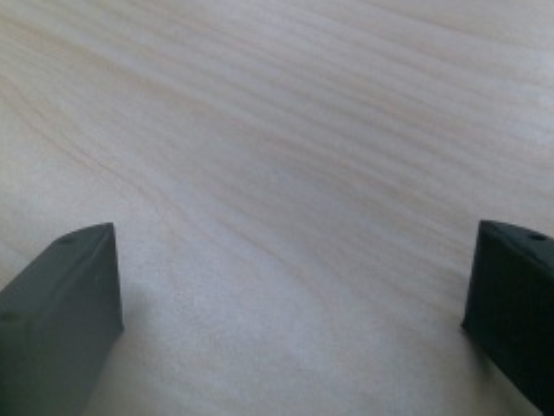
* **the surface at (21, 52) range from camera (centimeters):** 14.3
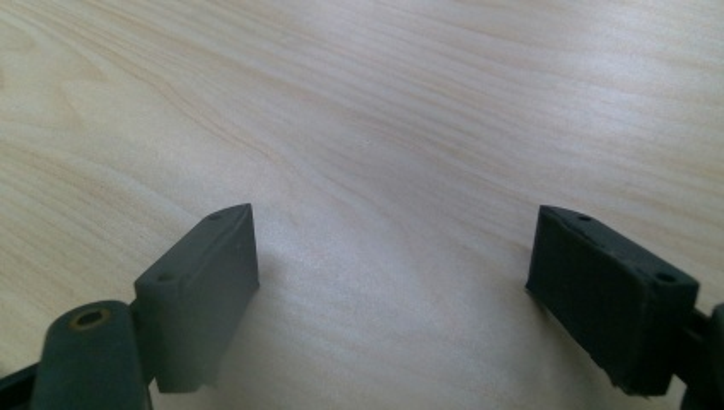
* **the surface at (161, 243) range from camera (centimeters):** 10.9
